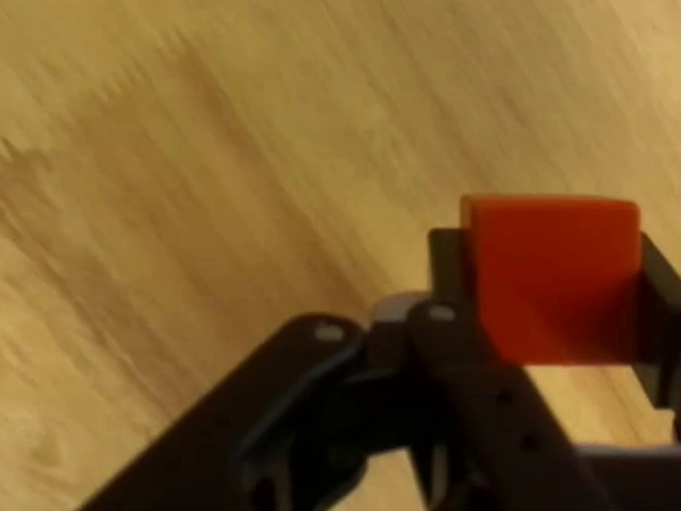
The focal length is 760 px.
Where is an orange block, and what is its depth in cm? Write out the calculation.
Position in the image: (555, 245)
Edges: (551, 197), (551, 363)
Apparent size = 363 - 197 = 166 px
Actual size ≈ 3.3 cm
Depth = focal length · actual size / apparent size = 760 · 3.3 / 166 = 15.1 cm
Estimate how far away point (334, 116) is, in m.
0.204
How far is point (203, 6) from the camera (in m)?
0.194
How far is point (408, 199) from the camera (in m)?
0.209
